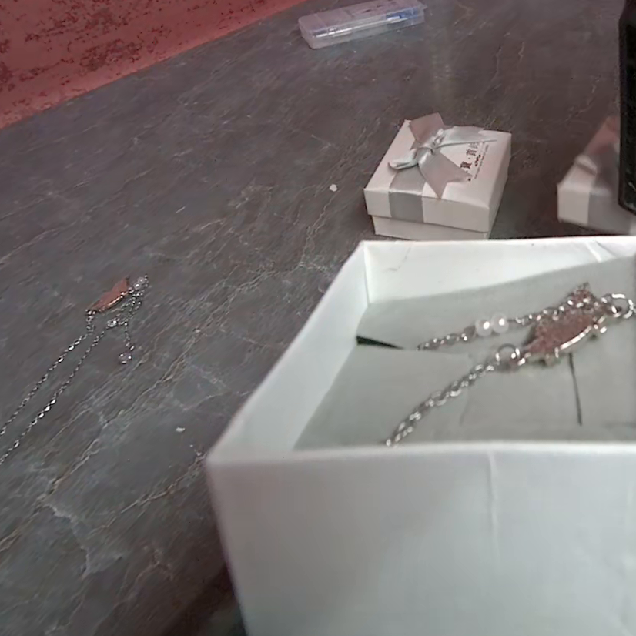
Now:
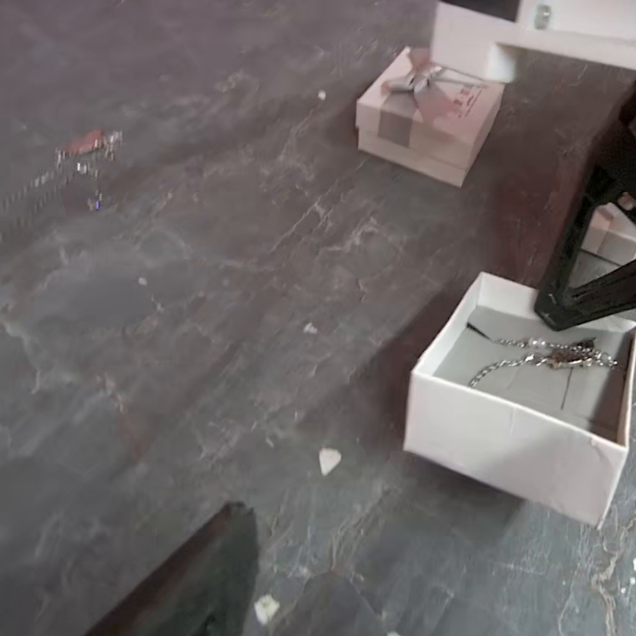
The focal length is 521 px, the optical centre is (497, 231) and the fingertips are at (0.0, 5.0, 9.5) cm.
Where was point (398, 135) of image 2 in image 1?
[411, 213]
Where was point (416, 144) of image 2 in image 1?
[431, 218]
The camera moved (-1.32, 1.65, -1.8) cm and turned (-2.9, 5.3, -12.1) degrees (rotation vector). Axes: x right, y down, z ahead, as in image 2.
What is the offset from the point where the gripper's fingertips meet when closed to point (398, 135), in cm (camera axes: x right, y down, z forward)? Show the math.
In image 1: (411, 213)
Lens distortion: small
Corrected for the turn = (411, 213) rotated by (2.9, -5.3, 12.1) degrees = (369, 163)
Disparity in x = 369 - 398 = -29 px
Pixels from centre = 369 - 497 = -128 px
Depth = (focal length * move right - pixels from centre * move ahead) / disparity = (521 * (-1.32) - (-128) * (-1.8)) / (-29) = (-687.72 - 230.4) / (-29) = -918.12 / (-29) = 31.7 cm
Right of the camera ~ -6.0 cm
Down from the camera ~ -5.5 cm
Offset = (right, down, depth) - fingertips = (-6.0, -5.5, 31.7) - (0.0, 5.0, 9.5) = (-6.0, -10.5, 22.2) cm
Between the fingers? no
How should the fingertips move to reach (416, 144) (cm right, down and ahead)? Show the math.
In image 1: (431, 218)
Lens distortion: small
Corrected for the turn = (431, 218) rotated by (2.9, -5.3, 12.1) degrees = (388, 172)
Disparity in x = 388 - 416 = -28 px
Pixels from centre = 388 - 497 = -109 px
Depth = (focal length * move right - pixels from centre * move ahead) / disparity = (521 * (-1.32) - (-109) * (-1.8)) / (-28) = (-687.72 - 196.2) / (-28) = -883.92 / (-28) = 31.6 cm
Right of the camera ~ -4.9 cm
Down from the camera ~ -4.9 cm
Offset = (right, down, depth) - fingertips = (-4.9, -4.9, 31.6) - (0.0, 5.0, 9.5) = (-4.9, -9.9, 22.1) cm
Between the fingers? no
